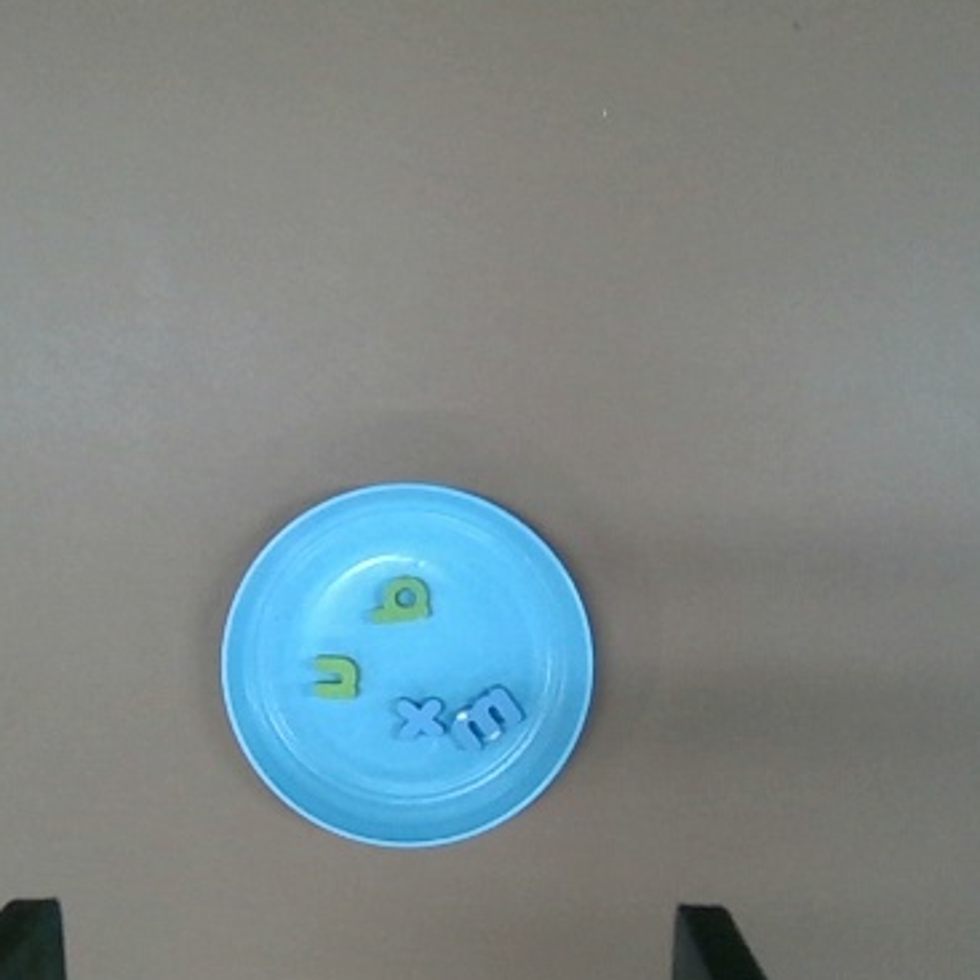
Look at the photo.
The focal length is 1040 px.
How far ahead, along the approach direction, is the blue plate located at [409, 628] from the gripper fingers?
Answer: 16.3 in
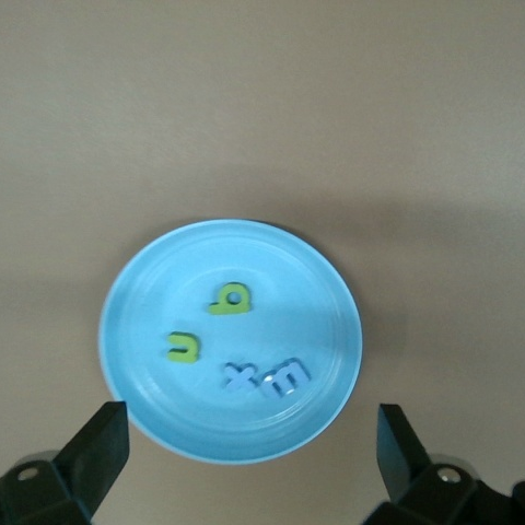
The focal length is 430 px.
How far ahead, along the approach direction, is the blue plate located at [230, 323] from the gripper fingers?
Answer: 7.0 in
